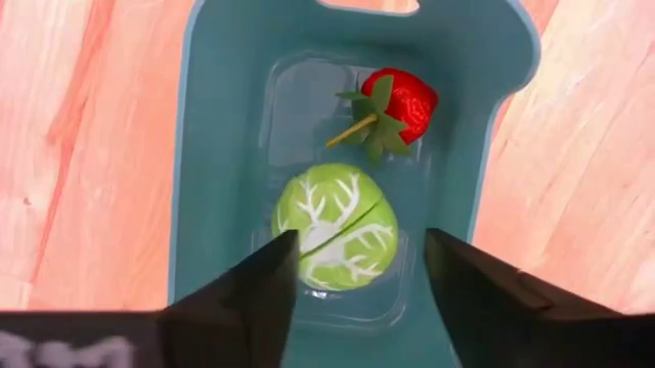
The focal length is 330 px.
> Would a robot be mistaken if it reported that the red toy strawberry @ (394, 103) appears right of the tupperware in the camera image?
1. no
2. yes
1. no
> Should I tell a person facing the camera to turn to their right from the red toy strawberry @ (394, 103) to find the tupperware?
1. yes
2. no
1. yes
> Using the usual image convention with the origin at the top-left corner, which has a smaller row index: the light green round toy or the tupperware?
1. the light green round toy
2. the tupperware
2. the tupperware
